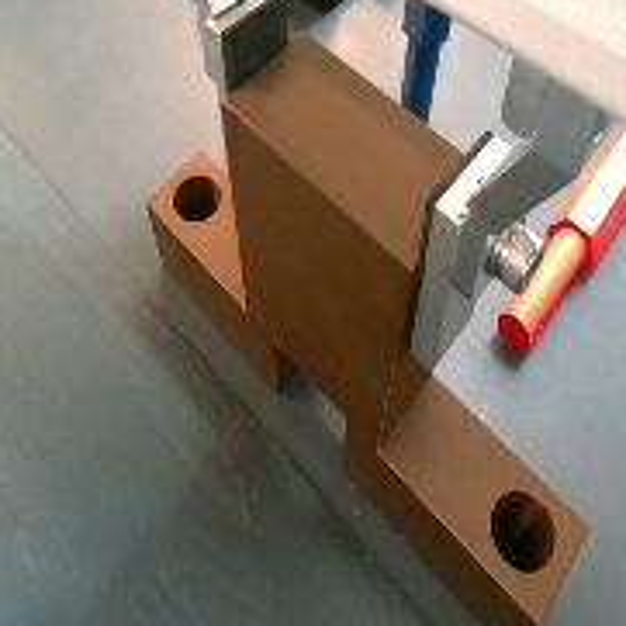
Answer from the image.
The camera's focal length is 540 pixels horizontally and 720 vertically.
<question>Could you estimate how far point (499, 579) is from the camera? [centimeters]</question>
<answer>about 15.7 cm</answer>
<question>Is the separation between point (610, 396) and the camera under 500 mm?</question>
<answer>yes</answer>
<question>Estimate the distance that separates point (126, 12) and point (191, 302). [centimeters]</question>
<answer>about 16.0 cm</answer>
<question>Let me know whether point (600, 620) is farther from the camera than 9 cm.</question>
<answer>yes</answer>
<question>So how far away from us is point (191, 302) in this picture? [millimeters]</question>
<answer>about 235 mm</answer>
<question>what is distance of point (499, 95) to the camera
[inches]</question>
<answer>about 11.2 in</answer>
